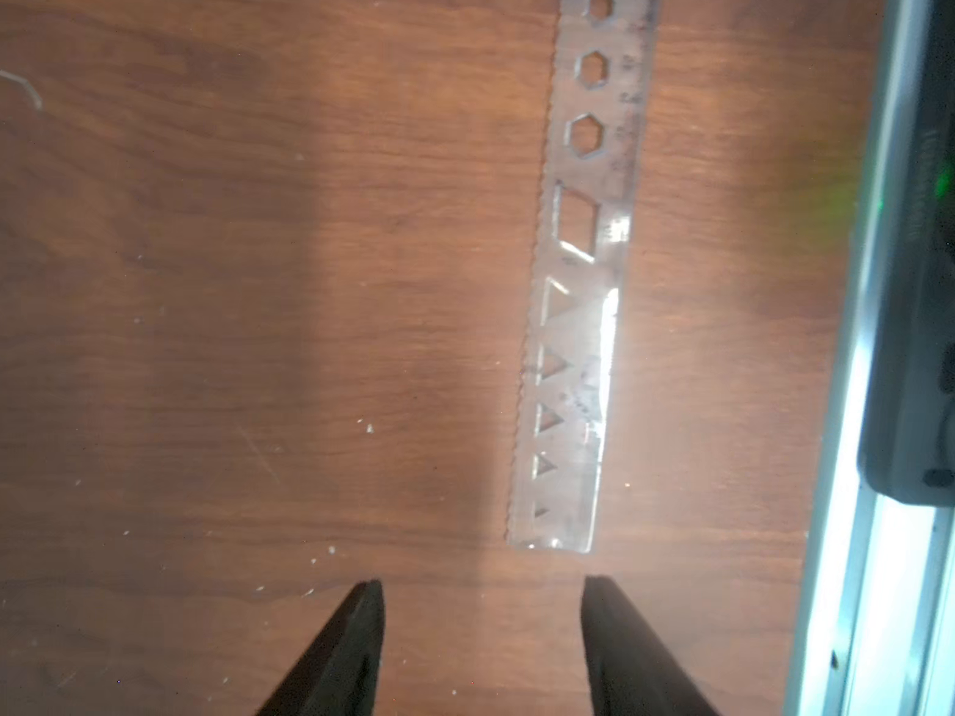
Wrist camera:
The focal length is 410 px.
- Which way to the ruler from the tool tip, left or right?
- right
